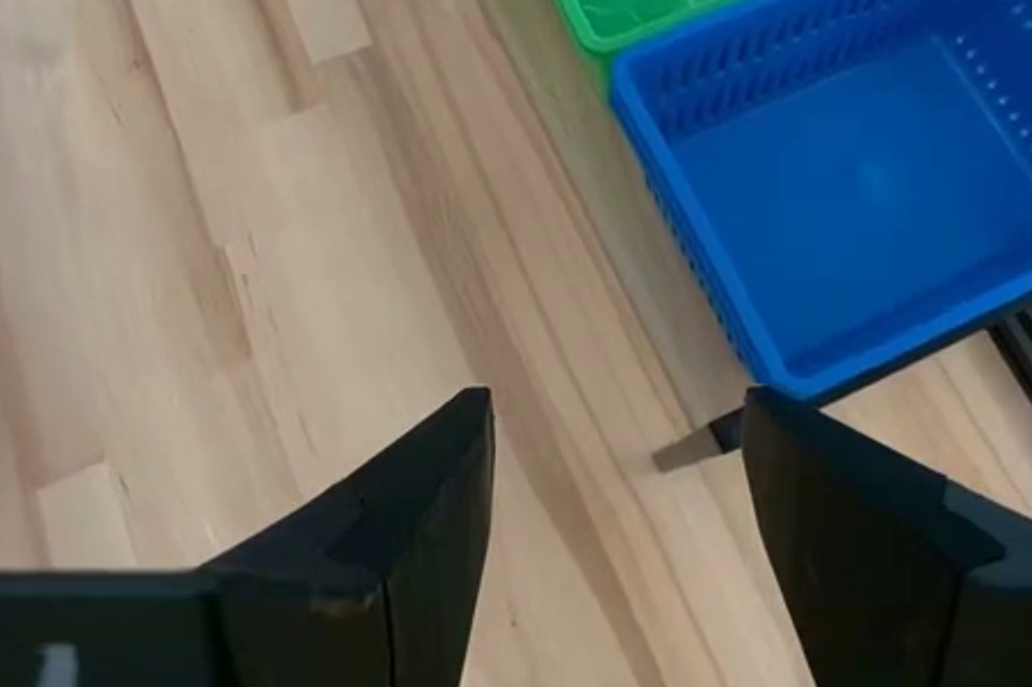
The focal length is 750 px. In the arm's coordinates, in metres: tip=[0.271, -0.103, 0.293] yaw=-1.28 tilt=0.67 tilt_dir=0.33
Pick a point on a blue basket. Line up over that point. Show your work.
Blue basket: at (925, 133)
Where the gripper would land: (595, 498)
Error right in the image ≈ 0.122 m
Error up in the image ≈ 0.124 m
Image right, in the arm's axes = (cos(yaw), sin(yaw)) = (cos(-1.28), sin(-1.28)) = (0.287, -0.958)
Image up, in the arm's axes = (-sin(yaw), cos(yaw)) = (0.958, 0.287)
Move = error right × image right + error up × image up = 0.122 × (0.287, -0.958) + 0.124 × (0.958, 0.287) = (0.154, -0.081) m
Target = tip + move = (0.271, -0.103) + (0.154, -0.081) = (0.425, -0.184) m
Distance to move = √(0.154² + (-0.081)²) = 0.174 m
Lined up before moving (within 0.02 m)? 0.174 ≥ 0.02, so no
